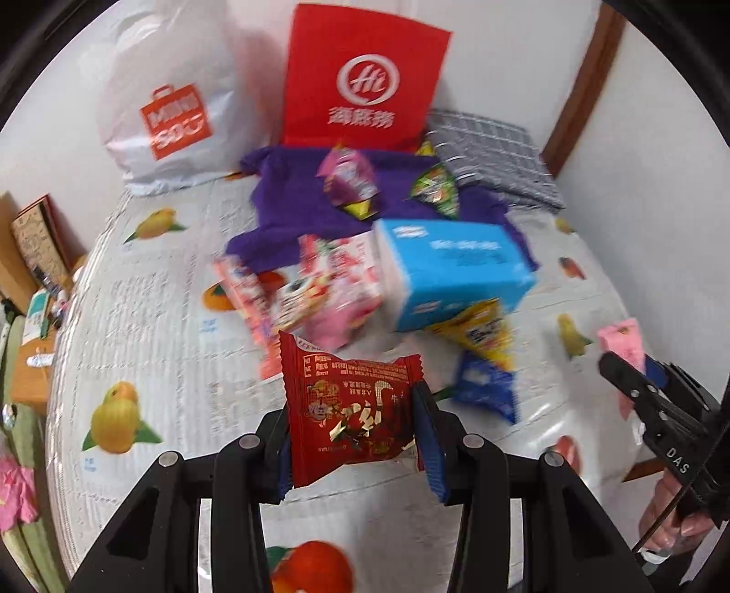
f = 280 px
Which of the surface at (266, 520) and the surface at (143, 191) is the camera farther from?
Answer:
Of the pair the surface at (266, 520) and the surface at (143, 191), the one farther out is the surface at (143, 191).
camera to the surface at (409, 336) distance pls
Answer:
The z-distance from the camera to the surface at (409, 336) is 0.247 metres.
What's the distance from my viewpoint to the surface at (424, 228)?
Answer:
From the lens, the surface at (424, 228) is about 0.244 metres away.
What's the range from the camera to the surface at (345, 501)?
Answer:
The surface at (345, 501) lies at roughly 0.161 metres from the camera.
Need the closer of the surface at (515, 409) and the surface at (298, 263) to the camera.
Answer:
Of the surface at (515, 409) and the surface at (298, 263), the lower depth value goes to the surface at (515, 409).
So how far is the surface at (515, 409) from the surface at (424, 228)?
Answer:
Measured point to point, the surface at (515, 409) and the surface at (424, 228) are 0.179 metres apart.
